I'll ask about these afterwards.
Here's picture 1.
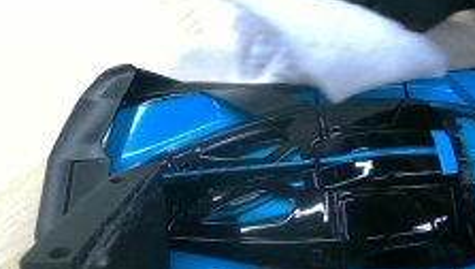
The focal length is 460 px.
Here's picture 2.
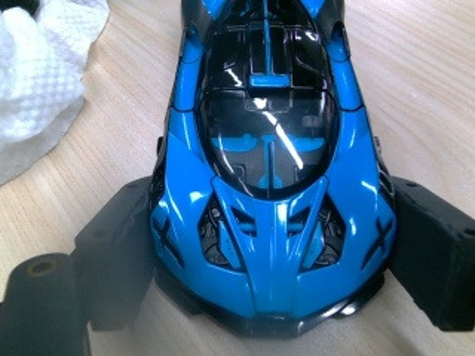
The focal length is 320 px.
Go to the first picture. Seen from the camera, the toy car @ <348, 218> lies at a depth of 9 cm.
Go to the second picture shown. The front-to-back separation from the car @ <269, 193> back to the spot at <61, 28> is 8 cm.
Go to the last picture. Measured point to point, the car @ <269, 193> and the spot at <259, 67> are 3 cm apart.
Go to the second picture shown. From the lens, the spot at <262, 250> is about 8 cm away.
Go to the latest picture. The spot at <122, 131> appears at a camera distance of 13 cm.
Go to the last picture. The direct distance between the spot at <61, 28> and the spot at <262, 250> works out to 15 cm.
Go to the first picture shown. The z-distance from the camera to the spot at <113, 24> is 18 cm.
